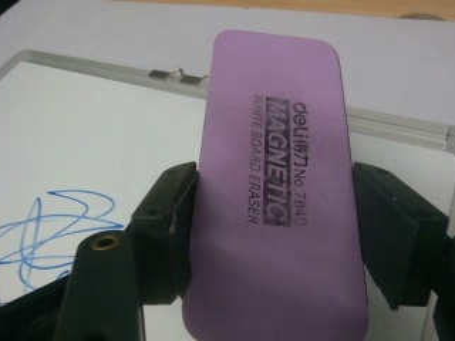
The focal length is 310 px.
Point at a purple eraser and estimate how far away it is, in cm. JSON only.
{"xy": [275, 289], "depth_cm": 7.6}
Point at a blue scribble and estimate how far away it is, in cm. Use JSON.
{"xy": [30, 257], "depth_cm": 19.2}
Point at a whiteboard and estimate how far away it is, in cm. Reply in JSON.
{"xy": [61, 145], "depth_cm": 24.3}
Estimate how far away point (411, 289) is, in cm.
6.8
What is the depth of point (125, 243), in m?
0.063
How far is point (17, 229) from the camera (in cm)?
20.7
